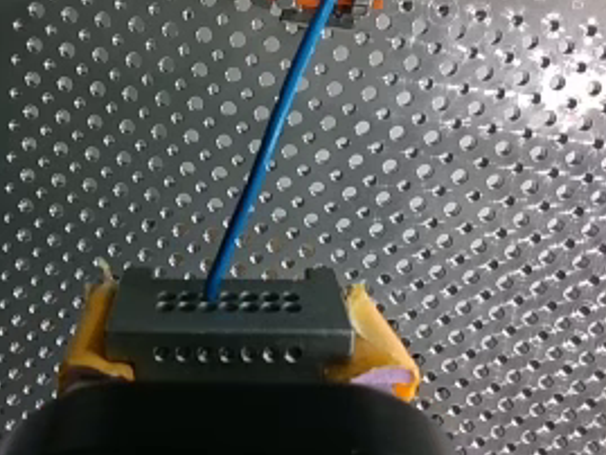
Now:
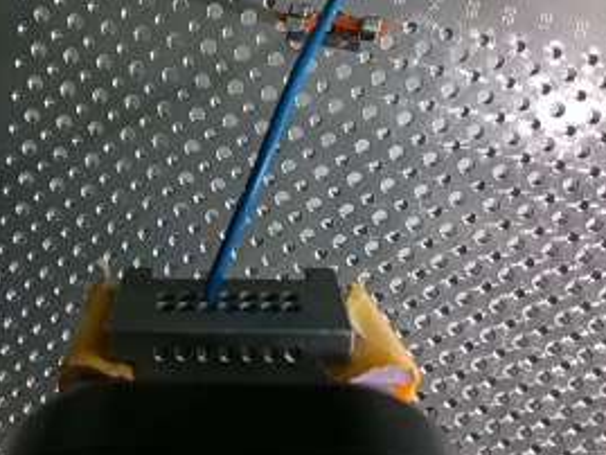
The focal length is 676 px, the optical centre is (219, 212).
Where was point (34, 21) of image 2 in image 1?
[29, 17]
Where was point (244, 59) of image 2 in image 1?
[240, 46]
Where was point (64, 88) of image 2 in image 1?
[61, 83]
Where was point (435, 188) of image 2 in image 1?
[438, 167]
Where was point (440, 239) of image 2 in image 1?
[445, 219]
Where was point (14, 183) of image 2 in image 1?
[16, 180]
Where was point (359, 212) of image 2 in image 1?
[362, 195]
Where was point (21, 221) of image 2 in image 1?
[24, 218]
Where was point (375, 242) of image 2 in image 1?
[379, 224]
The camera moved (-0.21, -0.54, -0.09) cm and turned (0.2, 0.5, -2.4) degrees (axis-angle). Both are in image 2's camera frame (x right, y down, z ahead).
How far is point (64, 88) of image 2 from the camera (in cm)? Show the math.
Same point in image 1: (61, 83)
Lens distortion: small
With the camera's turn undone = (61, 83) rotated by (-0.2, -0.5, 2.4) degrees = (60, 79)
Parallax in y = 79 − 88 = -9 px, too small to triangulate
Depth ≈ 40.9 cm
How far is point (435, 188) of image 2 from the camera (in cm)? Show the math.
Same point in image 1: (438, 167)
Lens distortion: small
With the camera's turn undone = (438, 167) rotated by (-0.2, -0.5, 2.4) degrees = (433, 179)
Parallax in y = 179 − 188 = -9 px, too small to triangulate
Depth ≈ 40.1 cm
